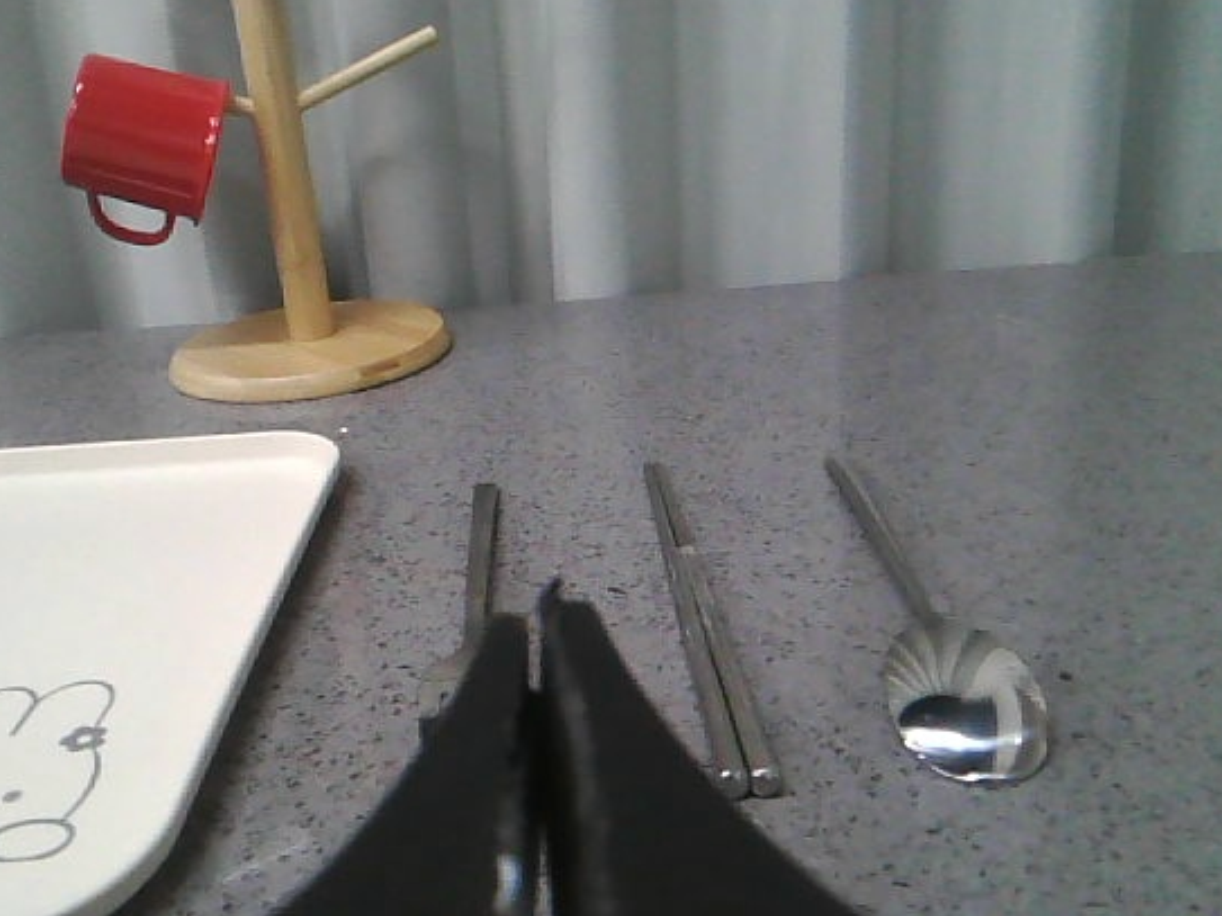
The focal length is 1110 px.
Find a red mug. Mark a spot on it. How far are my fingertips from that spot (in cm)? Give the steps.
Where the fingertips would meet: pixel (550, 692), depth ≈ 11.7 cm
Red mug: pixel (140, 127), depth ≈ 52.7 cm
Forward = object depth - fingertip depth = 52.7 - 11.7 = 41.0 cm
Right of the fingertips ≈ -18.3 cm
Down from the fingertips ≈ -15.5 cm
Straight-line distance = √(forward² + right² + down²) = √(41.0² + (-18.3)² + (-15.5)²) = 47.5 cm
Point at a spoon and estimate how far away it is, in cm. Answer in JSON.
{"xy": [966, 701], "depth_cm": 27.4}
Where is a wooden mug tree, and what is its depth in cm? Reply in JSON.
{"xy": [311, 347], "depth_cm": 58.3}
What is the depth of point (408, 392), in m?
0.541
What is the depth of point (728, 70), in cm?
63.8
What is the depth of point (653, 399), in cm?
50.5
